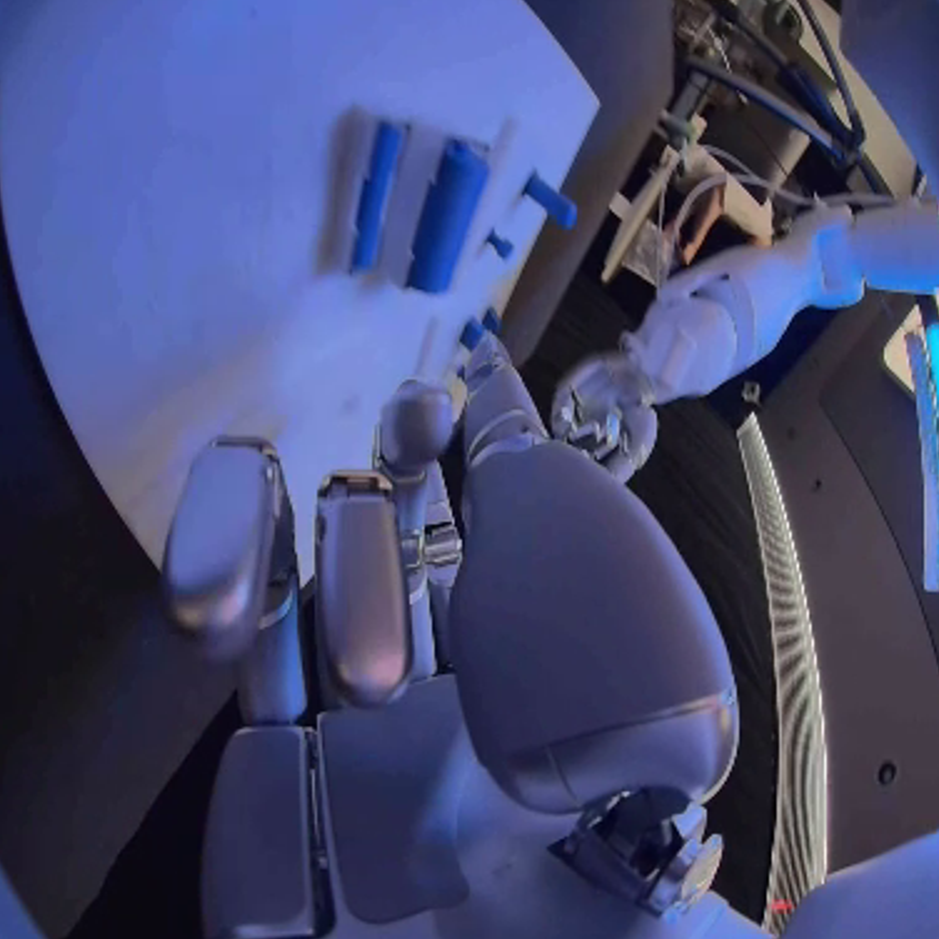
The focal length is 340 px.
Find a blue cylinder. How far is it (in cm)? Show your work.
Pixel: (453, 198)
Endpoints: (422, 287), (469, 148)
Size in the image = √((469 − 422)² + (287 − 148)²) = 147 px
Real size ≈ 6.0 cm
Depth = focal length × real size ÷ size in the image = 340 × 6.0 ÷ 147 = 13.9 cm
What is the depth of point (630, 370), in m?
0.345
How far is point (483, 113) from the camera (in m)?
0.142
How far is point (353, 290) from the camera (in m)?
0.153
